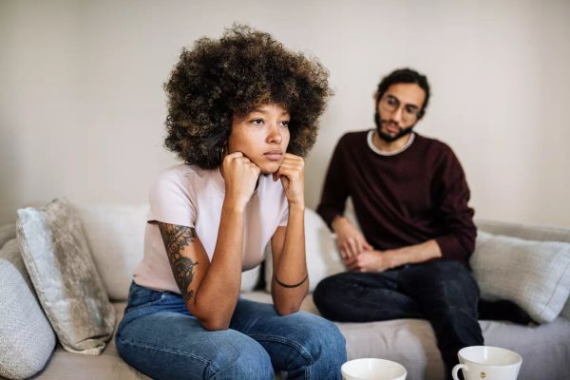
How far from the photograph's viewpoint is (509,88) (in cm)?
255

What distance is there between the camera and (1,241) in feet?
5.63

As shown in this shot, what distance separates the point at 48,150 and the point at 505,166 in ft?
6.91

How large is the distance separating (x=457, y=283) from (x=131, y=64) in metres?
1.64

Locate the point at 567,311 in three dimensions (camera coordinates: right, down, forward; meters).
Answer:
(0.94, 0.40, 1.78)

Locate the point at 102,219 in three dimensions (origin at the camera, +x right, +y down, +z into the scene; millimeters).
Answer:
(-677, 111, 1970)

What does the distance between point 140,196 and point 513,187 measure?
1.76 metres

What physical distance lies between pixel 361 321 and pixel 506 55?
1.56m

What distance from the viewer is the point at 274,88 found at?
1.28 m

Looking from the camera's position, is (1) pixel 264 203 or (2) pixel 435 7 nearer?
(1) pixel 264 203

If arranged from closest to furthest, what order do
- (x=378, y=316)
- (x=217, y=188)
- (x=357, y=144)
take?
(x=217, y=188) → (x=378, y=316) → (x=357, y=144)

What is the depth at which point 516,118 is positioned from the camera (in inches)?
100

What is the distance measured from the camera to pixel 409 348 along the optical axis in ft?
5.24

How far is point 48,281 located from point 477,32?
7.07 ft

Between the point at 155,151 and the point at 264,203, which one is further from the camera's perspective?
the point at 155,151

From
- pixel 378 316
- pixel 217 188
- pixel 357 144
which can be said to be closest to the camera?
pixel 217 188

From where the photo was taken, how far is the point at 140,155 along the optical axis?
7.86 feet

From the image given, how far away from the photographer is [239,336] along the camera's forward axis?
1140 millimetres

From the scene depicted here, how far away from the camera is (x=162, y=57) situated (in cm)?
238

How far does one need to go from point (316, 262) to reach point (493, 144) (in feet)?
3.67

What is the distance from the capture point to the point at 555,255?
1.76 metres

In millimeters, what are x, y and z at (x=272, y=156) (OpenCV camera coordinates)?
(-31, -81, 1277)

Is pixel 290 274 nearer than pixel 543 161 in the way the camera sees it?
Yes
